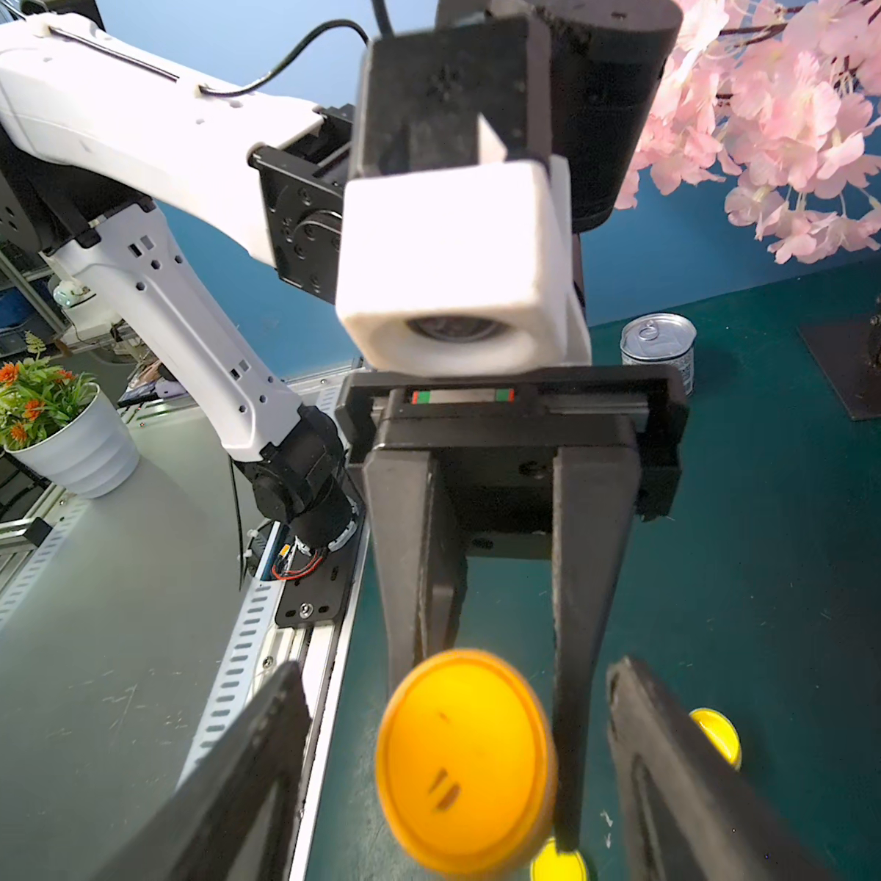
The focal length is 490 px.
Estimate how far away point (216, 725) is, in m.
0.433
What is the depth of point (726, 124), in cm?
31.4
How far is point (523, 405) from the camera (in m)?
0.146
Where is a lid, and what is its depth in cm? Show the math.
Location: (465, 754)
Edges: (376, 762), (555, 762)
Size in pixels = 555 - 376 = 179 px
True size ≈ 3.1 cm
Depth = focal length * true size / size in pixels = 490 * 3.1 / 179 = 8.5 cm
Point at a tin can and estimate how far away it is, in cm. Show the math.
Location: (655, 341)
Edges: (625, 326), (693, 359)
Size in pixels = sqrt((693 - 625)^2 + (359 - 326)^2) = 76 px
True size ≈ 8.2 cm
Depth = focal length * true size / size in pixels = 490 * 8.2 / 76 = 52.9 cm
